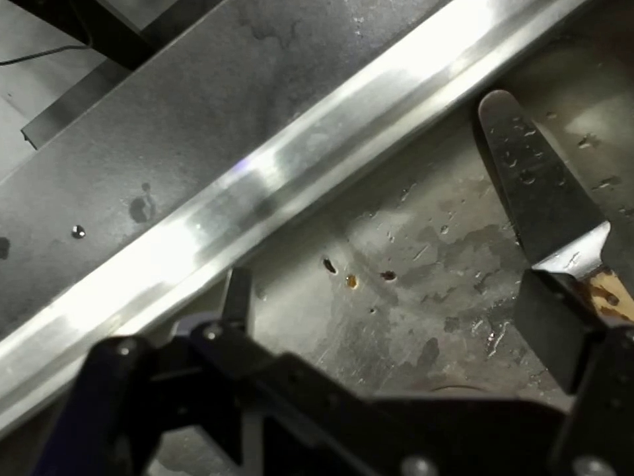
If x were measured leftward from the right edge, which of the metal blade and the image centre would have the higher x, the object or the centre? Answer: the centre
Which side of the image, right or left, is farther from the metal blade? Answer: left
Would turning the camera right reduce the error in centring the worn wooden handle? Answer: yes
